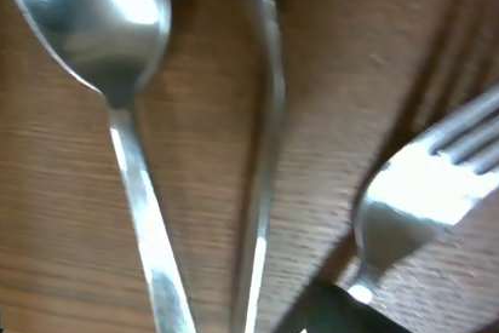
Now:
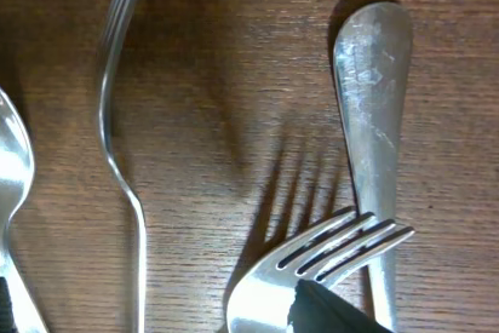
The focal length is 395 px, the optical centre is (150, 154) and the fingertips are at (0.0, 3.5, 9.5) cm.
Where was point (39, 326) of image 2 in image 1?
[155, 216]
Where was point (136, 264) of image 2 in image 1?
[264, 150]
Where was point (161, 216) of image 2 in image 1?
[298, 95]
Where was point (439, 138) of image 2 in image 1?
out of view
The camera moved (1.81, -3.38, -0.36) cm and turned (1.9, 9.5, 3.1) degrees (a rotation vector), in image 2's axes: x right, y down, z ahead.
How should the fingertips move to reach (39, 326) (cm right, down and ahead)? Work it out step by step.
Same point in image 1: (155, 216)
Lens distortion: small
With the camera's turn undone = (155, 216) rotated by (-1.9, -9.5, -3.1) degrees = (93, 232)
Disparity in y = 232 − 326 = -94 px
Pixels from centre = 232 − 154 = 78 px
Depth = (focal length × move down − pixels from centre × move ahead) ÷ disparity = (395 × (-3.38) − 78 × (-0.36)) ÷ (-94) = (-1335.1 − (-28.08)) ÷ (-94) = -1307.02 ÷ (-94) = 13.9 cm
Right of the camera = (x − centre x) × depth ÷ focal length = (39 − 150) × 13.9 ÷ 395 = -3.9 cm
Down from the camera = (y − centre y) × depth ÷ focal length = (326 − 154) × 13.9 ÷ 395 = 6.1 cm
From the fingertips = (right, down, depth) − fingertips = (-3.9, 6.1, 13.9) − (0.0, 3.5, 9.5) = (-3.9, 2.6, 4.4) cm
Between the fingers? no
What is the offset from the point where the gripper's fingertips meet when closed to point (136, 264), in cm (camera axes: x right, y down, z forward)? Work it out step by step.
Same point in image 1: (264, 150)
Lens distortion: small
With the camera's turn undone = (264, 150) rotated by (-1.9, -9.5, -3.1) degrees = (196, 159)
Disparity in y = 159 − 264 = -105 px
Pixels from centre = 159 − 154 = 5 px
Depth = (focal length × move down − pixels from centre × move ahead) ÷ disparity = (395 × (-3.38) − 5 × (-0.36)) ÷ (-105) = (-1335.1 − (-1.8)) ÷ (-105) = -1333.3 ÷ (-105) = 12.7 cm
Right of the camera = (x − centre x) × depth ÷ focal length = (136 − 150) × 12.7 ÷ 395 = -0.5 cm
Down from the camera = (y − centre y) × depth ÷ focal length = (264 − 154) × 12.7 ÷ 395 = 3.5 cm
From the fingertips = (right, down, depth) − fingertips = (-0.5, 3.5, 12.7) − (0.0, 3.5, 9.5) = (-0.5, 0.0, 3.2) cm
Between the fingers? no
